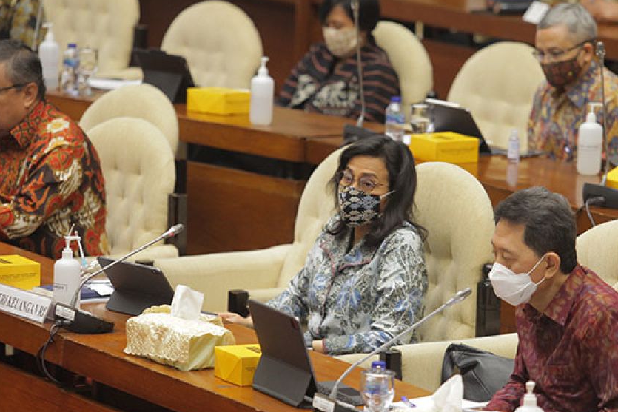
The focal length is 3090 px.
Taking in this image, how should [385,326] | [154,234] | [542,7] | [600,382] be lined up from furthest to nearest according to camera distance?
[542,7] → [154,234] → [385,326] → [600,382]

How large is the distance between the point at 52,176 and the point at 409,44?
3.89 metres

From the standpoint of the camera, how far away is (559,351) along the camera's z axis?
6326mm

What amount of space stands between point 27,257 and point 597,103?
282cm

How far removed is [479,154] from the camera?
10771 millimetres

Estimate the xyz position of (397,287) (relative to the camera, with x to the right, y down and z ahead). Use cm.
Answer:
(22, 20, 773)

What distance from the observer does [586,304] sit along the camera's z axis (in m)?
6.23

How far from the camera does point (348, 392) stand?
247 inches

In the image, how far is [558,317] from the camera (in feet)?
20.6

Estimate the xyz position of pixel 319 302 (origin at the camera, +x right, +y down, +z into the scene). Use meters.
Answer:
(0.03, 0.26, 8.13)

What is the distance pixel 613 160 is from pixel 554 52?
0.50 m

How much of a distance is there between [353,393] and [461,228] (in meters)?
1.98

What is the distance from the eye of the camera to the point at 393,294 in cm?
773

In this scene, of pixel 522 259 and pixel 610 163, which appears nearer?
pixel 522 259

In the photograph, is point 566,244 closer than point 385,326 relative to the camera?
Yes

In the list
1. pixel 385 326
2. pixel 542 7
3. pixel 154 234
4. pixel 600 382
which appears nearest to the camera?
pixel 600 382

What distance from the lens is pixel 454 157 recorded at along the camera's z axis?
10.4 meters

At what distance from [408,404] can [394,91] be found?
6.49m

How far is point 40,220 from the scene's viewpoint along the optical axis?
9191mm

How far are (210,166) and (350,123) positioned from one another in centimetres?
60

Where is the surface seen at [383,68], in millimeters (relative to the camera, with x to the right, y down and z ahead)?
(303, -559, 12530)

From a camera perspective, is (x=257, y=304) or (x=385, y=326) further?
(x=385, y=326)

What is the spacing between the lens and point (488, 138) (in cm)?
1266
